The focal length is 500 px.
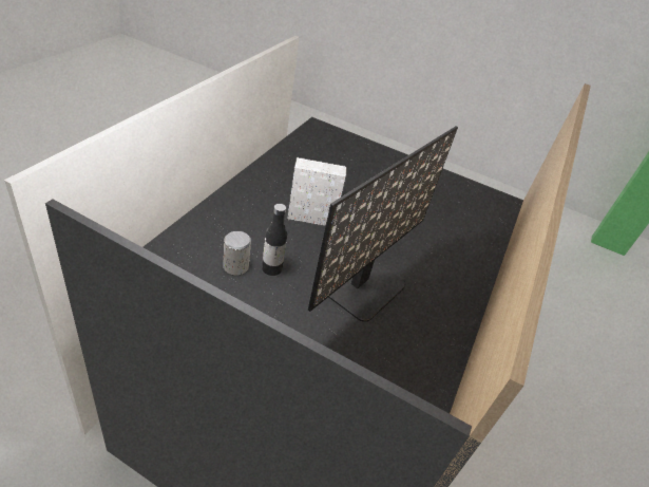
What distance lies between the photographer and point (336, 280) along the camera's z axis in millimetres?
1245

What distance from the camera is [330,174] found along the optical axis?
1514 mm

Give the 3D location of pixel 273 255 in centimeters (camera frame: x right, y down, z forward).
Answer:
(-14.2, 3.1, 139.1)

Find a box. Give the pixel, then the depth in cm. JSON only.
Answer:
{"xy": [315, 190], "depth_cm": 155.8}

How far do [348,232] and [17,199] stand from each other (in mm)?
763

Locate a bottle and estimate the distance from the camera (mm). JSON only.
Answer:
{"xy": [274, 243], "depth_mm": 1361}

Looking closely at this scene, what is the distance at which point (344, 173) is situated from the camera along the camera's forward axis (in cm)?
152.3

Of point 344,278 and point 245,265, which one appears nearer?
point 344,278

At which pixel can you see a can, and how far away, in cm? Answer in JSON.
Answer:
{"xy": [236, 253], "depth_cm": 136.0}

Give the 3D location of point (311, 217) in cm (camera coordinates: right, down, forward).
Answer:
(-4.2, -8.7, 163.0)

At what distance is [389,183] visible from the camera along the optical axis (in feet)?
3.855

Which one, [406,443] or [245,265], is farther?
[245,265]

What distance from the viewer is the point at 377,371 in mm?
1268

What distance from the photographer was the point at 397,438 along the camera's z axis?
3.041ft

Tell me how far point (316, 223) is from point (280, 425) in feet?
2.341

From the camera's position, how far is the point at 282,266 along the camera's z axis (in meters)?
1.452

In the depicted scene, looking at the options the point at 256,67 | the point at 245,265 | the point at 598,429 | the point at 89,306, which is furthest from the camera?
the point at 598,429

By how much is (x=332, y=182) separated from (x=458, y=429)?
0.873 m

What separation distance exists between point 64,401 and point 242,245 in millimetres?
1133

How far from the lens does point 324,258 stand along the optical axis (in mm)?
1111

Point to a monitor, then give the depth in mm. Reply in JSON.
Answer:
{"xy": [376, 230], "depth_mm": 1278}
